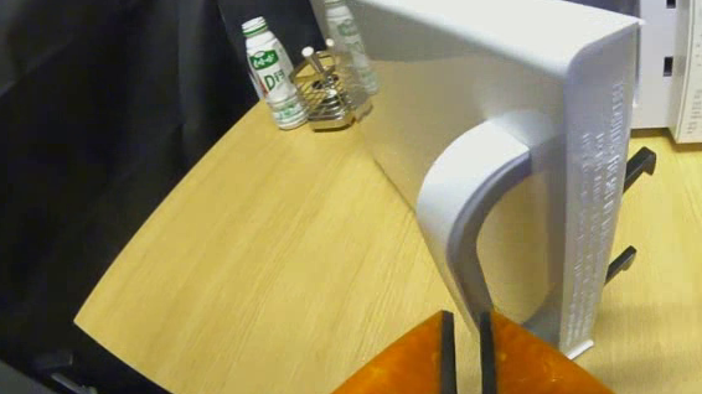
Which is closer to where the photo was taken from, the table seen at 246,270 or the surface at 695,309? Tell me briefly.
Going with the surface at 695,309.
Which is closer to where the photo was taken from, the surface at 278,338 or the surface at 192,22? Tell me briefly.
Going with the surface at 278,338.
Which is closer to where the photo was taken from, the surface at 337,265 or the surface at 238,103? Tell me briefly.
Going with the surface at 337,265.
Which is closer to where the photo was taken from, the surface at 253,221 or the surface at 424,315? Tell me briefly.
Going with the surface at 424,315.
